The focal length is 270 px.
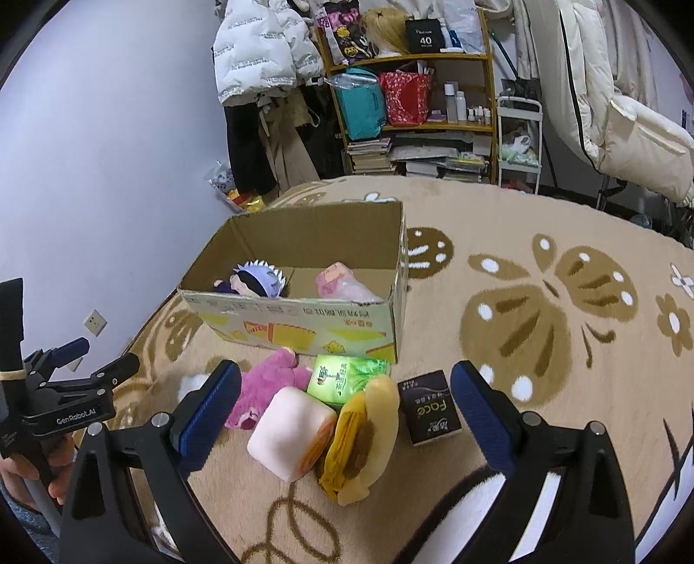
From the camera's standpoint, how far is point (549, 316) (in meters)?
0.257

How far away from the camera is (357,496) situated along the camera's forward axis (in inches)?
6.32

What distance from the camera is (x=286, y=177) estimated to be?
119.5cm

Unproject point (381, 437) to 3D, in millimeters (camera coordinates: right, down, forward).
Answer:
(24, 101, 159)

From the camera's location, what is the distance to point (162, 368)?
342 mm

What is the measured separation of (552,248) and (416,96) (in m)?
0.902

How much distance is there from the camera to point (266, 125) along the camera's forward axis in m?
0.976

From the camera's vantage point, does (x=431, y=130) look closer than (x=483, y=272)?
No

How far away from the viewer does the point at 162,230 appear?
992 millimetres

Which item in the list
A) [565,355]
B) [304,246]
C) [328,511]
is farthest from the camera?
[304,246]

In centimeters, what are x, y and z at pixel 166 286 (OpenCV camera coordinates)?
(-85.5, -0.5, 107.2)

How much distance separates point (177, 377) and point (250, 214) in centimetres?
25.5

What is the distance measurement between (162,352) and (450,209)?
562mm

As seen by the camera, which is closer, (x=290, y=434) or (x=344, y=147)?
(x=290, y=434)

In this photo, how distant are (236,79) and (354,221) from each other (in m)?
0.816

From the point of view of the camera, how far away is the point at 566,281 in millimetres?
280

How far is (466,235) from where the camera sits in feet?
1.277
